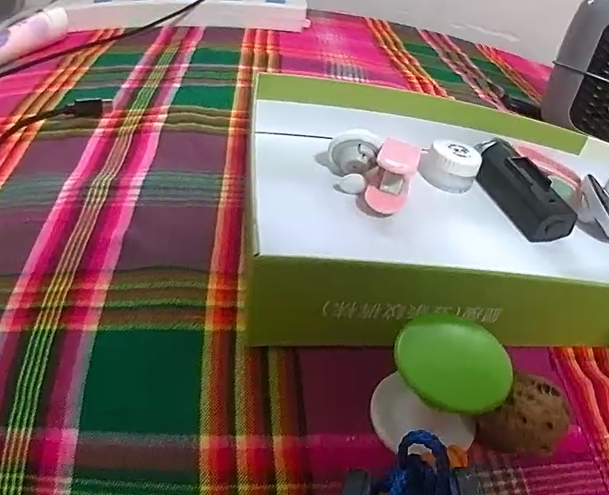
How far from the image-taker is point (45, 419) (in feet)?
0.403

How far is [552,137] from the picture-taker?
26.6 centimetres

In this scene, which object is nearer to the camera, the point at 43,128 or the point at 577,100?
the point at 43,128

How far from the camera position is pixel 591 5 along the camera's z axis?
28.9cm

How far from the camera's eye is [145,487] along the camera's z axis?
112 mm

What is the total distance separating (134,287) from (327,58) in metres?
0.280

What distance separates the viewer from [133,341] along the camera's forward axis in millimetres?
148

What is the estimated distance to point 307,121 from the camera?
0.829ft

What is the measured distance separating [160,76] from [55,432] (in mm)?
254

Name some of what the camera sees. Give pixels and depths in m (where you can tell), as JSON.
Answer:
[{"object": "green-lidded jar", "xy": [448, 374], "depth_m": 0.116}, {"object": "blue braided cord", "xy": [413, 484]}, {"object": "walnut", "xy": [523, 413], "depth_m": 0.118}, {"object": "plaid-covered counter", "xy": [9, 374], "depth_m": 0.132}]

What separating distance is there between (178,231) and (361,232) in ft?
0.242

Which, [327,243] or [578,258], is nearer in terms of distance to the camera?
[327,243]

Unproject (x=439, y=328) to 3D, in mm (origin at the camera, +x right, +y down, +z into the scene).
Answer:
(37, 22, 128)

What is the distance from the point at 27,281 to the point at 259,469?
111 mm

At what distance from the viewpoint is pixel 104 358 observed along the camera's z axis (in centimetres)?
14.1

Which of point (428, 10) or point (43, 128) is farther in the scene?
point (428, 10)

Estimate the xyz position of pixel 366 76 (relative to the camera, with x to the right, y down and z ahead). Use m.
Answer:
(0.042, -0.132, 0.360)

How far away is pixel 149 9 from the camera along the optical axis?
0.399 m
